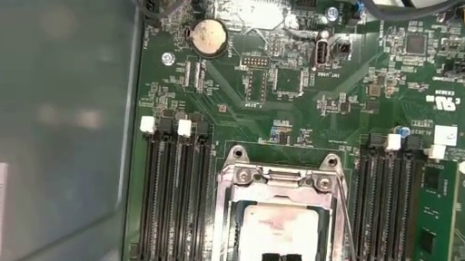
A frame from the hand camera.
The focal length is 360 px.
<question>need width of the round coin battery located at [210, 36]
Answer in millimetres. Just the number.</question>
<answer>23</answer>
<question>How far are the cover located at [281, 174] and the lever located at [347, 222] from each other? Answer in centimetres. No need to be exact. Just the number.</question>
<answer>5</answer>
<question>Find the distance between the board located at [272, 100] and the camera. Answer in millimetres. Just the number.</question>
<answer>213</answer>
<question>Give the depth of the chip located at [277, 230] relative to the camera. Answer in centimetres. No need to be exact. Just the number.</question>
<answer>20</answer>
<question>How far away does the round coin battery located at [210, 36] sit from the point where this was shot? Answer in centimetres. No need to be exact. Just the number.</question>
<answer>21</answer>
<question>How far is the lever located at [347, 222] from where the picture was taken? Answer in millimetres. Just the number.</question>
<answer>210</answer>
